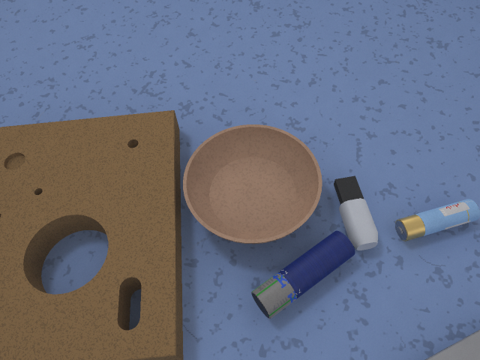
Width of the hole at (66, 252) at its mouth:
5.0 centimetres
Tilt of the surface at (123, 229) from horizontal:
0°
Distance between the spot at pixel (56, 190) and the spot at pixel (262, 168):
13.7 centimetres
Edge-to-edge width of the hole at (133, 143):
0.7 centimetres
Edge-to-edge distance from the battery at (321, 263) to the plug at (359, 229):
0.3 centimetres
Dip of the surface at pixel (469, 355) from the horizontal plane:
0°
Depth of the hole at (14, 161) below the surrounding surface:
0.3 centimetres
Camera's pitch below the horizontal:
58°
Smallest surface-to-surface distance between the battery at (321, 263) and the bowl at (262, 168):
1.5 centimetres
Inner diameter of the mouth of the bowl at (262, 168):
8.4 centimetres
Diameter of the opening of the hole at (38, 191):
0.5 centimetres
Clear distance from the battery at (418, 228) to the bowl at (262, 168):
5.2 centimetres
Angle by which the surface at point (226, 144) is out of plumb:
35°
